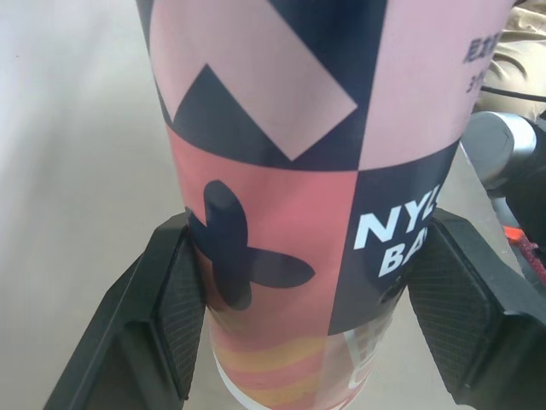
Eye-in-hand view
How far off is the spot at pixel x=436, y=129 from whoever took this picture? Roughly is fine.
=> About 5 cm.
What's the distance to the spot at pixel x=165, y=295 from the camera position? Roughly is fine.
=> Estimated at 6 cm.
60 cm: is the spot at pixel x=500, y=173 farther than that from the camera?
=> No
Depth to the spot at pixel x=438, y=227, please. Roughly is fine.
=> I'd estimate 7 cm.
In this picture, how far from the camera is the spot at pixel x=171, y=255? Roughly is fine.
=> Roughly 7 cm.
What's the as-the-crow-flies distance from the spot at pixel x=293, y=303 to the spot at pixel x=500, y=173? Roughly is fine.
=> They're about 37 cm apart.
